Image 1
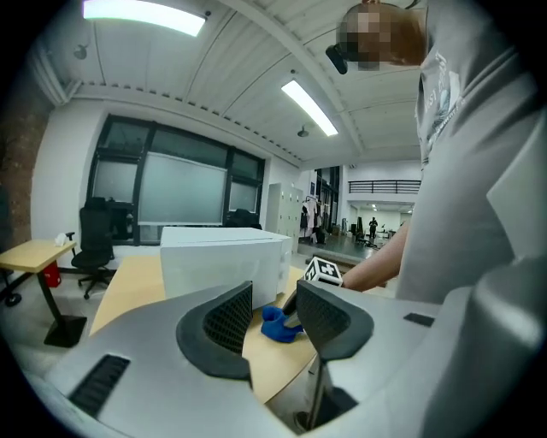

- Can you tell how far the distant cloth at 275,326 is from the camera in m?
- 0.28 m.
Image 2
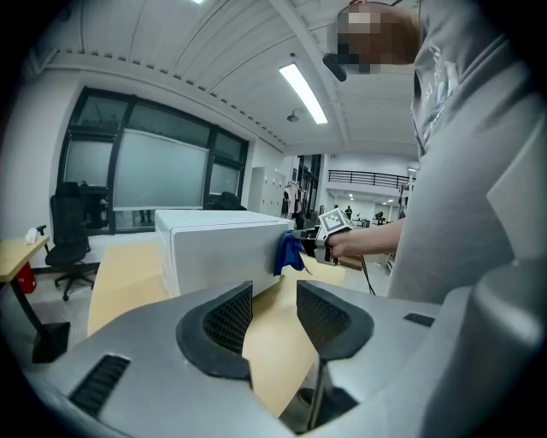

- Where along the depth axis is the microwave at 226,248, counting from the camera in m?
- 0.28 m.
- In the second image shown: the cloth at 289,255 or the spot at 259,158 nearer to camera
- The cloth at 289,255.
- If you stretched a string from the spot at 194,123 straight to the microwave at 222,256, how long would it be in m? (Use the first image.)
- 2.70 m.
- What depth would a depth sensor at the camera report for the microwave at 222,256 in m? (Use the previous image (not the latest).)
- 0.32 m.
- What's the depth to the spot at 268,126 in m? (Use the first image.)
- 2.35 m.
